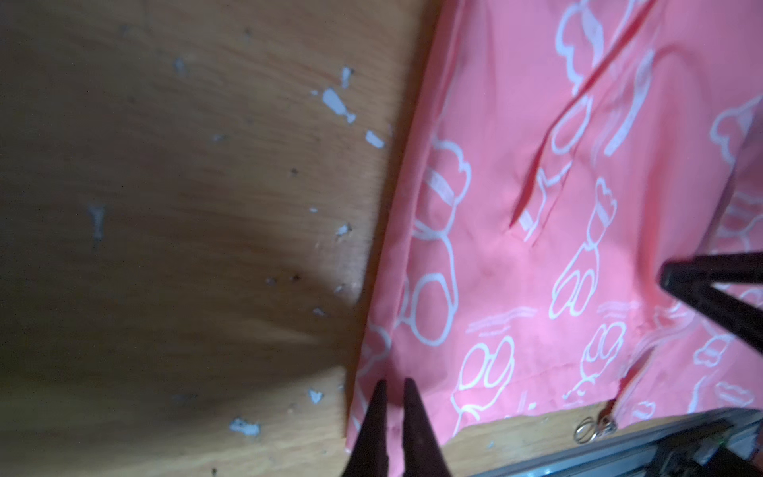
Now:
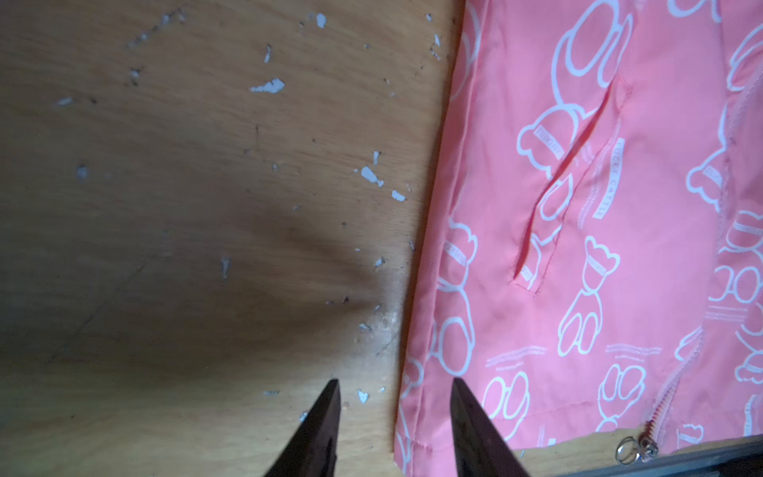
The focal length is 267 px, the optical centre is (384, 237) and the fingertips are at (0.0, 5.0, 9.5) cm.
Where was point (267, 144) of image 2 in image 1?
[164, 22]
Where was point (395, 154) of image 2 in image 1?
[374, 76]
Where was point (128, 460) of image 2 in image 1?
out of view
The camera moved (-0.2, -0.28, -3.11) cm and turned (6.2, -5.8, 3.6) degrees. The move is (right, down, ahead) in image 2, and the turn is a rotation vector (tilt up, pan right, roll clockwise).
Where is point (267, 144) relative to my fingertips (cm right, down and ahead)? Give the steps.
In image 1: (164, 22)
Lens distortion: small
With the camera's turn undone = (164, 22) rotated by (-6.2, 5.8, -3.6) degrees = (209, 90)
Parallax in x = 209 - 267 = -58 px
Pixels from centre = 209 - 384 = -175 px
Depth = (focal length * move right - pixels from centre * move ahead) / parallax = (267 * (-0.2) - (-175) * (-3.11)) / (-58) = (-53.4 - 544.25) / (-58) = -597.65 / (-58) = 10.3 cm
Right of the camera: about -4.5 cm
Down from the camera: about -3.4 cm
Offset = (right, down, depth) - fingertips = (-4.5, -3.4, 10.3) - (0.0, 5.0, 9.5) = (-4.5, -8.4, 0.8) cm
Would the fingertips close on that exact spot? no
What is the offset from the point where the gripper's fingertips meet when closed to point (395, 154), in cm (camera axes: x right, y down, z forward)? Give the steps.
In image 1: (374, 76)
Lens distortion: small
With the camera's turn undone = (374, 76) rotated by (-6.2, 5.8, -3.6) degrees = (392, 113)
Parallax in y = 113 - 154 = -41 px
Pixels from centre = 113 - 237 = -124 px
Depth = (focal length * move down - pixels from centre * move ahead) / parallax = (267 * (-0.28) - (-124) * (-3.11)) / (-41) = (-74.76 - 385.64) / (-41) = -460.4 / (-41) = 11.2 cm
Right of the camera: about 0.5 cm
Down from the camera: about -3.3 cm
Offset = (right, down, depth) - fingertips = (0.5, -3.3, 11.2) - (0.0, 5.0, 9.5) = (0.5, -8.3, 1.7) cm
Would the fingertips close on that exact spot? no
